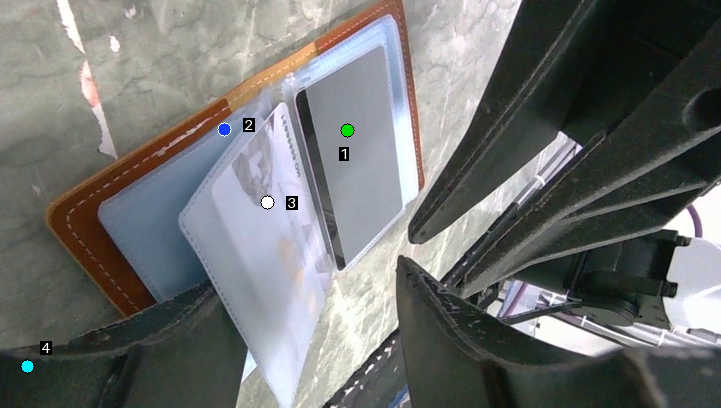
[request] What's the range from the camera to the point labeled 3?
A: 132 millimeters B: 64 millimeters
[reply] A: 132 millimeters
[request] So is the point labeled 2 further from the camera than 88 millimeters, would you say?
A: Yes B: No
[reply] A: Yes
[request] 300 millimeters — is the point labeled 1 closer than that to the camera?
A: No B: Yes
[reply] B: Yes
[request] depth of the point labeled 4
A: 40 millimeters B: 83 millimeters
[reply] A: 40 millimeters
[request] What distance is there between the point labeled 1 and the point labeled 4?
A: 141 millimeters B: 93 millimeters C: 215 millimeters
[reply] A: 141 millimeters
